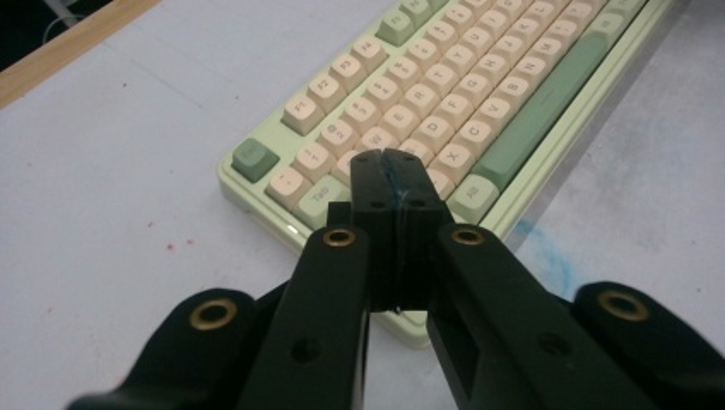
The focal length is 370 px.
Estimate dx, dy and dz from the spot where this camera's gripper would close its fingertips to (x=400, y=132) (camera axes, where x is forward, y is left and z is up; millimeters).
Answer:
(88, -15, 34)

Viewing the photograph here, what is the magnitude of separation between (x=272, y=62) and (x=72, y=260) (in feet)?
0.619

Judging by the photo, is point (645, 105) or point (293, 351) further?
point (645, 105)

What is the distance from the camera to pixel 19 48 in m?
1.251

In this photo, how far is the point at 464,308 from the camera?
0.067m

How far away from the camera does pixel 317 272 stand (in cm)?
6.8

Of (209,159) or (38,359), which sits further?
(209,159)

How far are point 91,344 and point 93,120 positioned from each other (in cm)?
17.7

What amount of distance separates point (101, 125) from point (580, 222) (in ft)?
1.075

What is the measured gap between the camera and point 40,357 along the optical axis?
19.2 centimetres

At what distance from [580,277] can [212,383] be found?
176 millimetres

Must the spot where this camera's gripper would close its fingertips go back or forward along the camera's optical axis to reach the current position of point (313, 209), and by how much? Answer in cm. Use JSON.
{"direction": "forward", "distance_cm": 6.9}

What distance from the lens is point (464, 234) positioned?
80 mm

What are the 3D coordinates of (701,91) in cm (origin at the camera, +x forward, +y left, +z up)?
(21.6, -19.9, 6.7)

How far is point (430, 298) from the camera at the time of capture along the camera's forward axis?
0.088 meters

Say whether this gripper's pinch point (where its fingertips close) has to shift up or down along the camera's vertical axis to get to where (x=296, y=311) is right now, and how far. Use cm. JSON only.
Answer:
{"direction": "down", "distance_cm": 2.1}

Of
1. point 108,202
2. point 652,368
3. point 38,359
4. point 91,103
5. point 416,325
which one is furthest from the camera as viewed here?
point 91,103

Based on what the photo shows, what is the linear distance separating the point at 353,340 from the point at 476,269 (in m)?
0.028

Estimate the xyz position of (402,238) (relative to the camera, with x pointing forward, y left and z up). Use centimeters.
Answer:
(8.5, -0.9, -0.7)

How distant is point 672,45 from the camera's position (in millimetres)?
237

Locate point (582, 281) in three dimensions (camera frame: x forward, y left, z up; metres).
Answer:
(0.174, -0.103, -0.036)

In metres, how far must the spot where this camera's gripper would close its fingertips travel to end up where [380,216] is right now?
0.024

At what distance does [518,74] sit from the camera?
20.7 centimetres

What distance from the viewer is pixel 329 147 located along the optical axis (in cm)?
19.4

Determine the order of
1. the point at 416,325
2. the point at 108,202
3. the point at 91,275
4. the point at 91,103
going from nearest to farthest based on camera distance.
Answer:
1. the point at 416,325
2. the point at 91,275
3. the point at 108,202
4. the point at 91,103

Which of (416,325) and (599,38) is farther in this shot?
(599,38)

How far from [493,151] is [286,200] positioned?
0.105 meters
